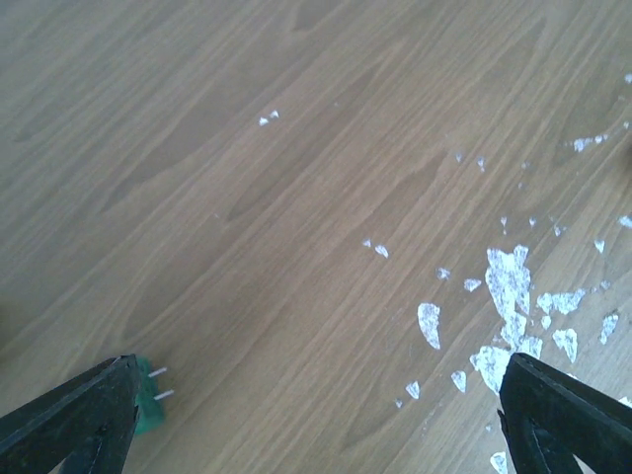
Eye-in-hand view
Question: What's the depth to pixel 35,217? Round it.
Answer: Looks like 0.26 meters.

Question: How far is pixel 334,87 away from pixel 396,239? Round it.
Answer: Straight line: 0.12 meters.

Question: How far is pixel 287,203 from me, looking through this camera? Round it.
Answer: I'd say 0.26 meters.

